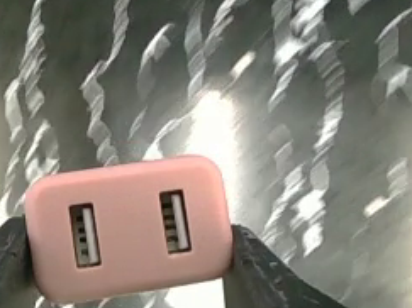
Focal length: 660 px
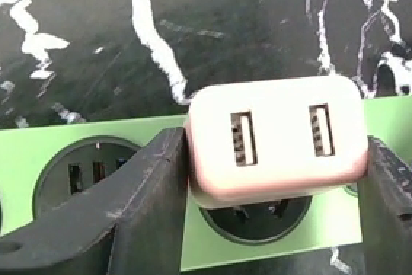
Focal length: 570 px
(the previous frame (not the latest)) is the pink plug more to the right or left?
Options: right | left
left
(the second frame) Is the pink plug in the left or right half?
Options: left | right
right
